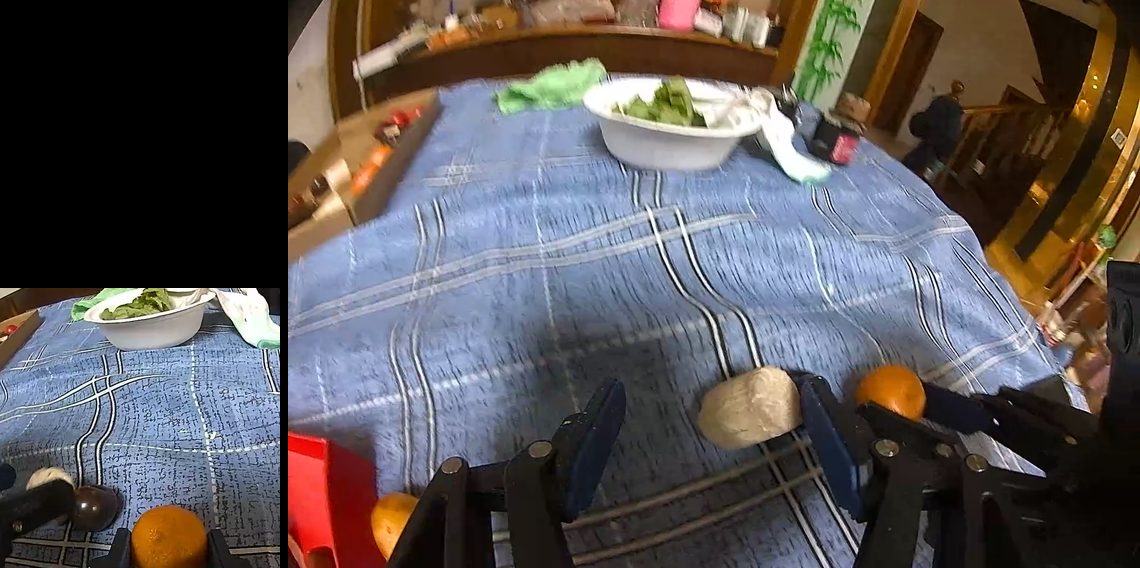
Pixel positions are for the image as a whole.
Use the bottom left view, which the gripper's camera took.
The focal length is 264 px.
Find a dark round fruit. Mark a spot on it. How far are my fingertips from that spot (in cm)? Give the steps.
Where the fingertips would meet: pixel (167, 540), depth ~ 12.9 cm
Dark round fruit: pixel (95, 508), depth ~ 13.3 cm
Forward = object depth - fingertip depth = 13.3 - 12.9 = 0.4 cm
Right of the fingertips ~ -3.8 cm
Down from the fingertips ~ -1.5 cm
Total distance = sqrt(forward**2 + right**2 + down**2) = sqrt(0.4**2 + (-3.8)**2 + (-1.5)**2) = 4.1 cm
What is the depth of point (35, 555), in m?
0.140
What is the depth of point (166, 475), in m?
0.155
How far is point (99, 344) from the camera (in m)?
0.317
